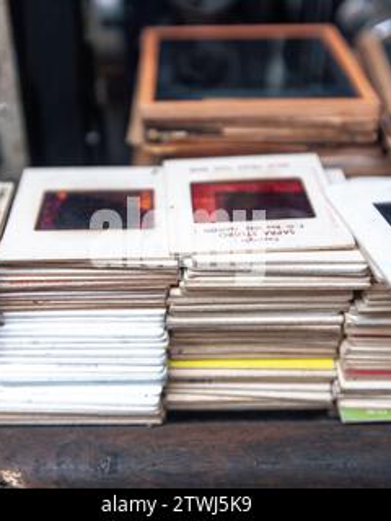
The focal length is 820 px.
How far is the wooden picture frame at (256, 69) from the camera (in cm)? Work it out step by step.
Endpoints: (136, 84), (376, 93)
Real size ≈ 7.7 cm
Size in pixels = √((376 - 136)² + (93 - 84)²) = 240 px
Distance from the camera = focal length · real size / size in pixels = 820 · 7.7 / 240 = 26.3 cm
